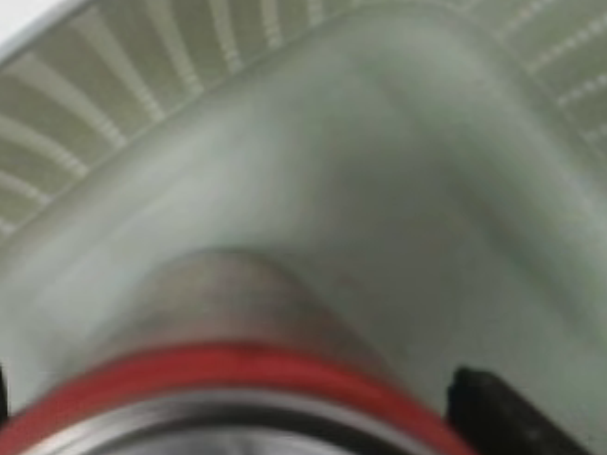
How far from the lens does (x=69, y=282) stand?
0.189 metres

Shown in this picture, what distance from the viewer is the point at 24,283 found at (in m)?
0.188

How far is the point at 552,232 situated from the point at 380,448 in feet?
0.430

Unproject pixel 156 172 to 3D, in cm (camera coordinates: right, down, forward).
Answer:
(-3.1, -1.2, 19.0)

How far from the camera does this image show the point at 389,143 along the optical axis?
0.195 meters

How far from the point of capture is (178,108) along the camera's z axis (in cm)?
19.0

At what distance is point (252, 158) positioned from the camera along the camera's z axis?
192 mm

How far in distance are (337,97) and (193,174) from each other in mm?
35

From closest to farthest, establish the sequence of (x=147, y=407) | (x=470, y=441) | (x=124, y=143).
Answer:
1. (x=147, y=407)
2. (x=470, y=441)
3. (x=124, y=143)

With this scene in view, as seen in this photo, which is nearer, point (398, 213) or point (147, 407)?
point (147, 407)

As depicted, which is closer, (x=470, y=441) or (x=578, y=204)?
(x=470, y=441)

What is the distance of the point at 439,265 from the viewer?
19.7 centimetres

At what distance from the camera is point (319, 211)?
19.4cm

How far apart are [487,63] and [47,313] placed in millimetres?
108

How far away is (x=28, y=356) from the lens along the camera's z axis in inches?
7.41

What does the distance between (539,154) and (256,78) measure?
0.205ft

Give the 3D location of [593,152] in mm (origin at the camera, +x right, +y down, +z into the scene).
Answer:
(61, -16, 201)

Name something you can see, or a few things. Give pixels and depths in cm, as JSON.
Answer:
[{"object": "basket floor", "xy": [482, 245], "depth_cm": 19.8}]
